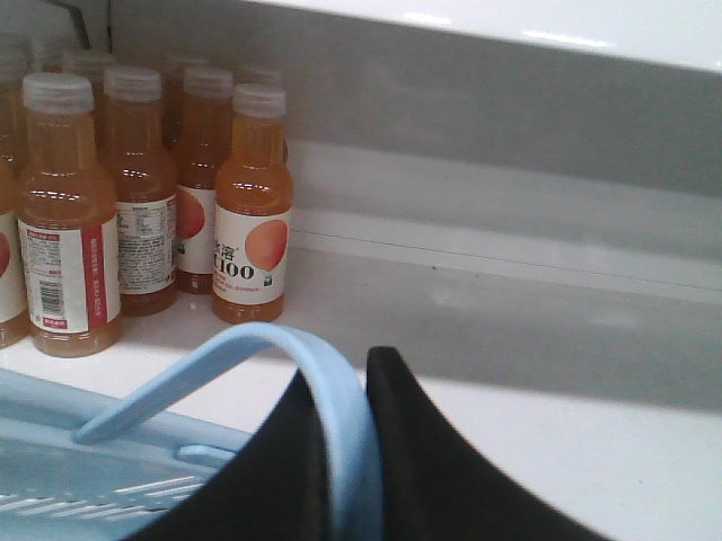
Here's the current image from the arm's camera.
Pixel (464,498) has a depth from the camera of 6 cm.
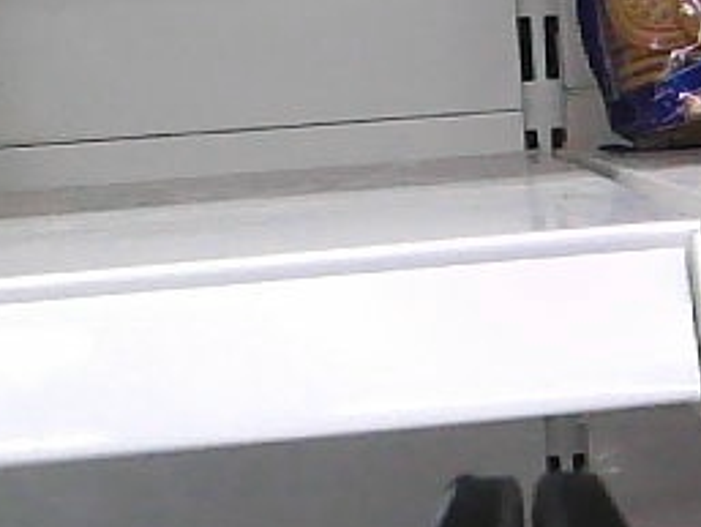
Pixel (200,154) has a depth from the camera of 60 cm.
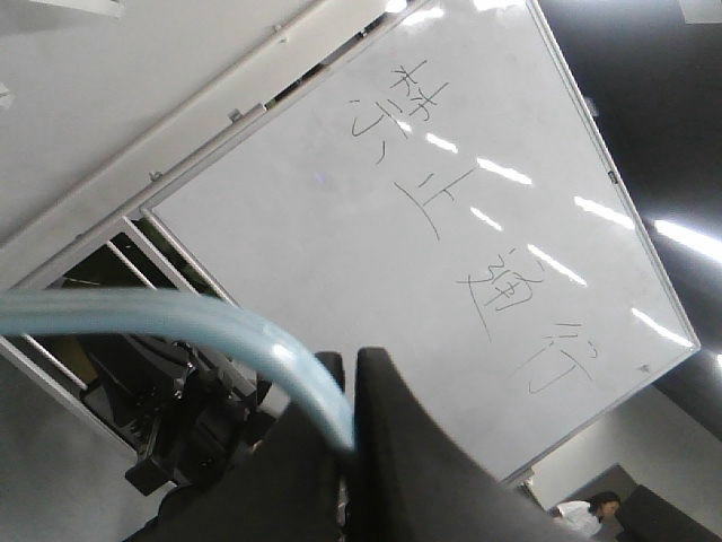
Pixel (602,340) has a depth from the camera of 137 cm.
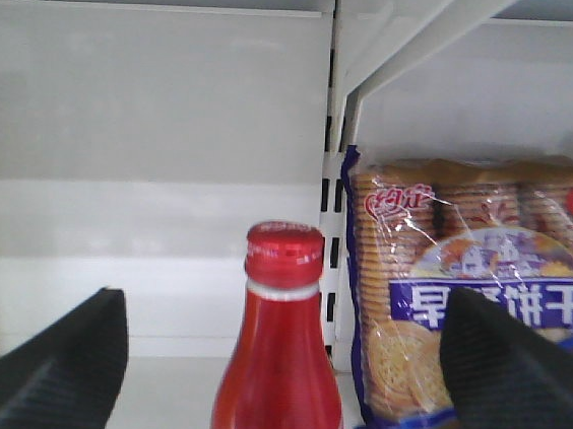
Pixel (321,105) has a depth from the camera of 38 cm.
